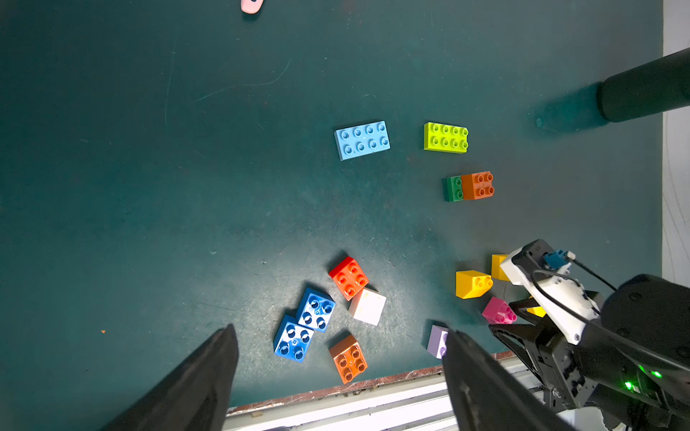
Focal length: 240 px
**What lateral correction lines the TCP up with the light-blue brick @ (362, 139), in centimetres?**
right: 2.5 centimetres

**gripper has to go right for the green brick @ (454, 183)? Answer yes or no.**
yes

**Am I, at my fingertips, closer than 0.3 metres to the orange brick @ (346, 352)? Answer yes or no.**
yes

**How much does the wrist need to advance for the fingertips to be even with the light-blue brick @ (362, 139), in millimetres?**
about 219 millimetres

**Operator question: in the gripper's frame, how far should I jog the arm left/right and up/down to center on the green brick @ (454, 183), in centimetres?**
right: 14.8 centimetres, down: 2.6 centimetres

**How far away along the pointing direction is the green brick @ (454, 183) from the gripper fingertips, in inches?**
about 9.3 inches

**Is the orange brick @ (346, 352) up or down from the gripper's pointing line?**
down

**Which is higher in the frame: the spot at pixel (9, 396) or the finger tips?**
the finger tips

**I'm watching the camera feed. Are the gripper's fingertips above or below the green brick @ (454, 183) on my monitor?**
below

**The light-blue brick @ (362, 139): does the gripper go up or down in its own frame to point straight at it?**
up

